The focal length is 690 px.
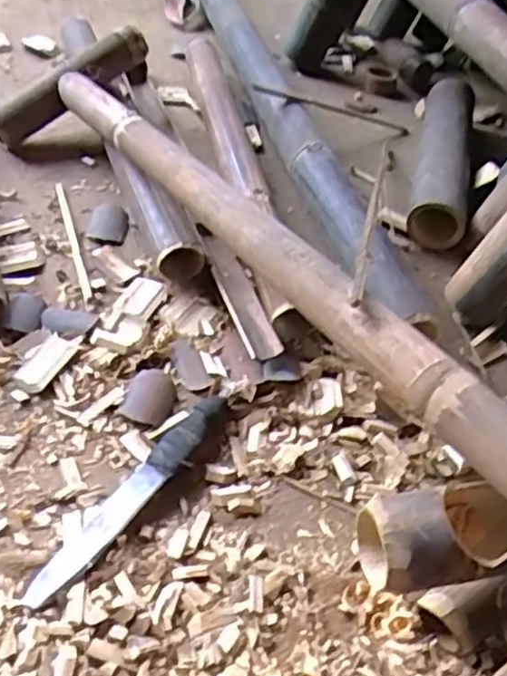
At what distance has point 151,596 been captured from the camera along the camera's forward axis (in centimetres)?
55.2

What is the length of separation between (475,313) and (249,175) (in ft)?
1.076

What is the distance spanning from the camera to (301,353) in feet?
2.491

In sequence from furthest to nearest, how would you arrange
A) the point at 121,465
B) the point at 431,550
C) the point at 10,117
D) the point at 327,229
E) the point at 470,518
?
the point at 10,117 → the point at 327,229 → the point at 121,465 → the point at 470,518 → the point at 431,550

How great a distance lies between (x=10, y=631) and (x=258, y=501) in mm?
234

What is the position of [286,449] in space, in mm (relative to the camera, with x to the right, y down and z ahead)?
(32, 109, 664)

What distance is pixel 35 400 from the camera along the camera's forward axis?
0.678m

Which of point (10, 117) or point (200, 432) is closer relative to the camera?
point (200, 432)

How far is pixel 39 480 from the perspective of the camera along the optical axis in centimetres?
62.2

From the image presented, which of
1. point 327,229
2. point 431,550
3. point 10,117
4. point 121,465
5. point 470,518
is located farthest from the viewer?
point 10,117

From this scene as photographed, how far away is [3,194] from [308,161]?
397 mm

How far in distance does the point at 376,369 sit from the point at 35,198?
55.2 cm

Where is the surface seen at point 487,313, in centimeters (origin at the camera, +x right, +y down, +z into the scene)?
(26.5, -2.8, 78.9)

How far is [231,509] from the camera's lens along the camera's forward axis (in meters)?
0.620

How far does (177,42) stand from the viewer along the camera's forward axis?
1210mm

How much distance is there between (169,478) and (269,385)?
0.148 m

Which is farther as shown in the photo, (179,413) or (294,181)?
(294,181)

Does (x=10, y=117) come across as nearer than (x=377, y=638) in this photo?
No

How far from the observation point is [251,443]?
0.675 m

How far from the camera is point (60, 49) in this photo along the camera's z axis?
111.4 cm

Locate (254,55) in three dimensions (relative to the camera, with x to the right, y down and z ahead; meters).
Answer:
(0.001, -0.448, 1.099)

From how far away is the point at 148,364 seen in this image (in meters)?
0.719

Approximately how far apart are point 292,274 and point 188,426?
0.177 meters
